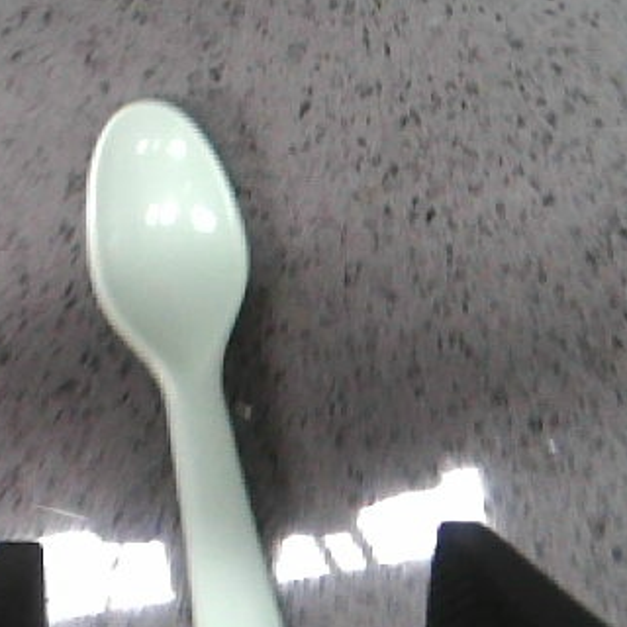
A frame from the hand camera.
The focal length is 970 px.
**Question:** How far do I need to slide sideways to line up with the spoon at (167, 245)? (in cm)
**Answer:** 1.3 cm left

